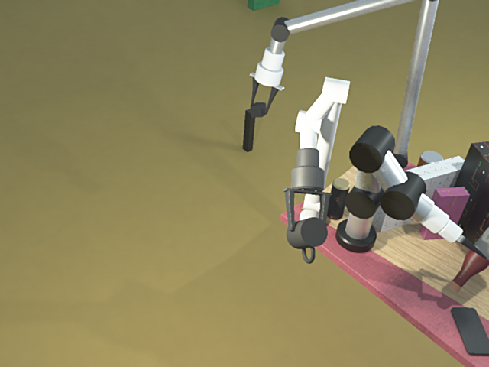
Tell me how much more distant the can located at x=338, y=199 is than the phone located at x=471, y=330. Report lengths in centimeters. 24 centimetres
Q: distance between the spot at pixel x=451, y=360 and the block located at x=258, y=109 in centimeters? 121 centimetres
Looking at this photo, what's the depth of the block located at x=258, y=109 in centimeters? 178 centimetres
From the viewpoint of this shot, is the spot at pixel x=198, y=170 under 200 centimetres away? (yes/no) No
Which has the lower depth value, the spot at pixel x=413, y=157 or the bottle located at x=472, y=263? The bottle located at x=472, y=263
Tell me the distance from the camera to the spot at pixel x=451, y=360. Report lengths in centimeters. 206 centimetres
